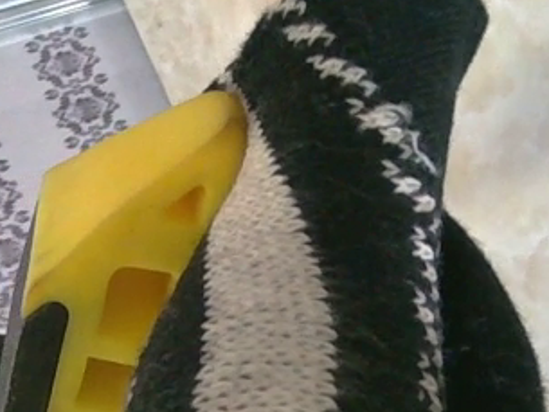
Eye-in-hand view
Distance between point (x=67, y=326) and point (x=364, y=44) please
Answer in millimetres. I'd say 52 millimetres.
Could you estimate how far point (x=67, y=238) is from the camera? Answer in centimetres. Its depth is about 9.3 centimetres.
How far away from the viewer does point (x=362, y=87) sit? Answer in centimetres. I'd say 8.8 centimetres.
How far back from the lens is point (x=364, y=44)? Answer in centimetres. Looks like 9.0 centimetres.
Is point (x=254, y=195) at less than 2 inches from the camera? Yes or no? No.
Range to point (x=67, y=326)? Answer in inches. That's 3.6 inches.
